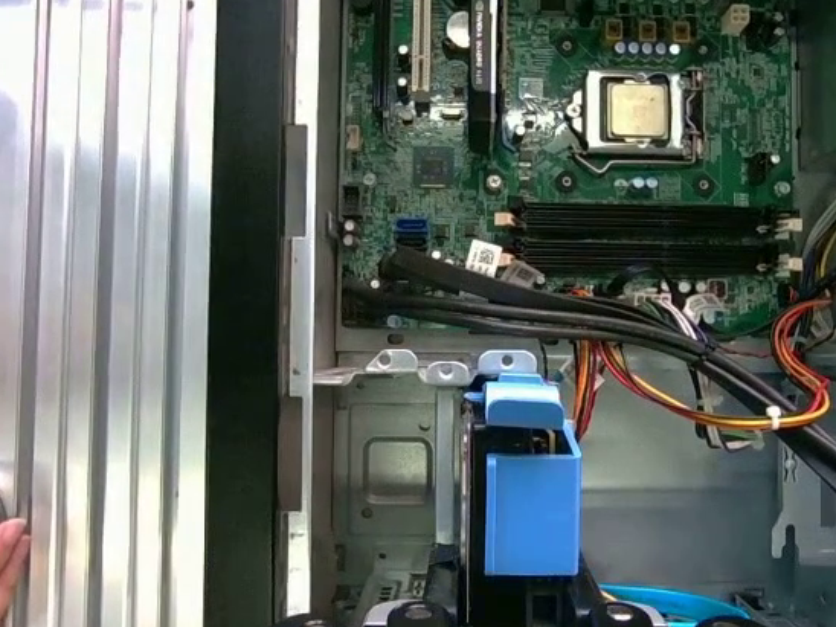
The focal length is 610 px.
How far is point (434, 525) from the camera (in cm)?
32.9
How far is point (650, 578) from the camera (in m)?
0.332
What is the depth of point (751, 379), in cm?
25.3
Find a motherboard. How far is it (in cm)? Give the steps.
Location: (566, 124)
Opposite edges: (344, 145), (790, 145)
Apparent span = 790 − 344 = 446 px
True span ≈ 24.2 cm
Distance = focal length × true span / apparent span = 610 × 24.2 / 446 = 33.1 cm
